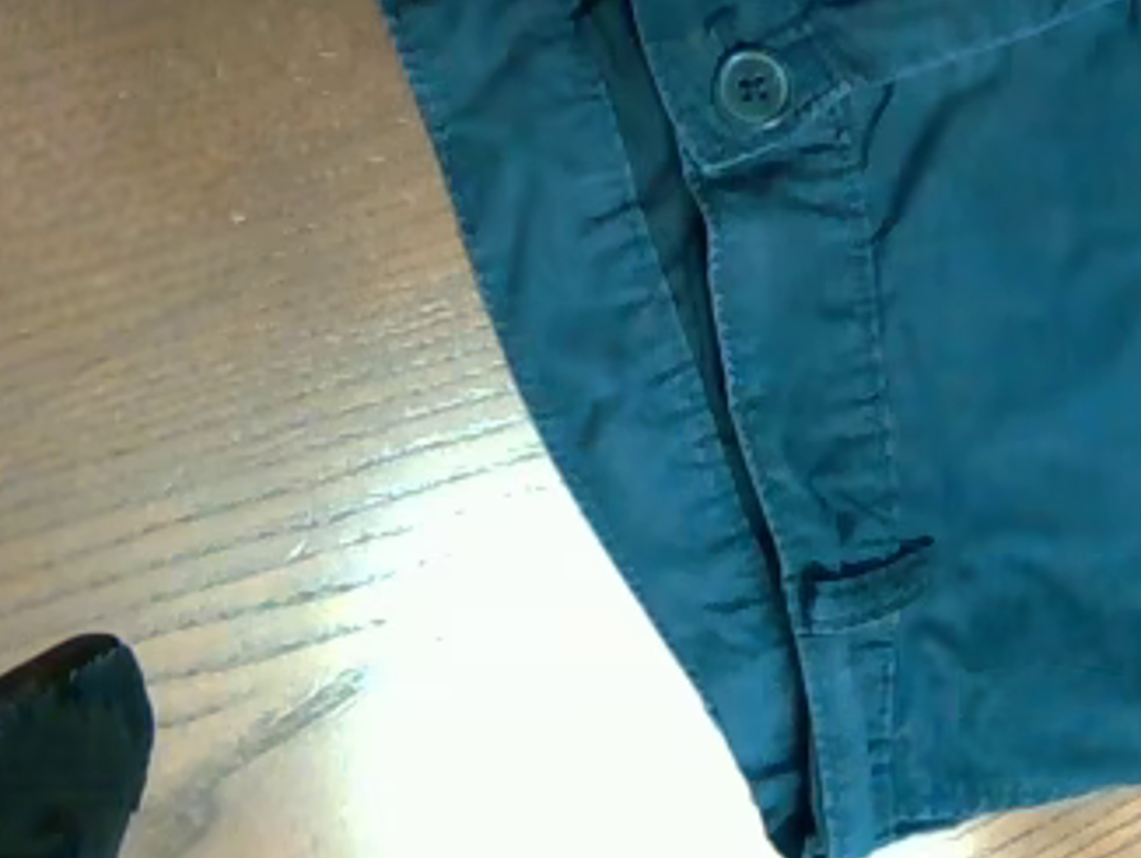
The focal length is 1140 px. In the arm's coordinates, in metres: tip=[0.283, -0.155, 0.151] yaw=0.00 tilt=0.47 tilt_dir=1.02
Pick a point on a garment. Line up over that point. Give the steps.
Garment: at (1107, 106)
Where the gripper would land: (494, 401)
Offset right in the image ~ 0.141 m
Offset up in the image ~ 0.067 m
Image right, in the arm's axes = (cos(yaw), sin(yaw)) = (cos(0.00), sin(0.00)) = (1.000, 0.000)
Image up, in the arm's axes = (-sin(yaw), cos(yaw)) = (0.000, 1.000)
Move = offset right * image right + offset up * image up = 0.141 * (1.000, 0.000) + 0.067 * (0.000, 1.000) = (0.141, 0.067) m
Goal = tip + move = (0.283, -0.155) + (0.141, 0.067) = (0.424, -0.088) m
Length of the move = sqrt(0.141**2 + 0.067**2) = 0.156 m
Already lined up (within 0.02 m)? 0.156 >= 0.02, so no
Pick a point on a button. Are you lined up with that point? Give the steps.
Button: at (750, 78)
Where the gripper would land: (494, 401)
Offset right in the image ~ 0.052 m
Offset up in the image ~ 0.070 m
Image right, in the arm's axes = (cos(yaw), sin(yaw)) = (cos(0.00), sin(0.00)) = (1.000, 0.000)
Image up, in the arm's axes = (-sin(yaw), cos(yaw)) = (0.000, 1.000)
Move = offset right * image right + offset up * image up = 0.052 * (1.000, 0.000) + 0.070 * (0.000, 1.000) = (0.052, 0.070) m
Goal = tip + move = (0.283, -0.155) + (0.052, 0.070) = (0.335, -0.085) m
Length of the move = sqrt(0.052**2 + 0.070**2) = 0.087 m
Lined up (within 0.02 m)? 0.087 >= 0.02, so no
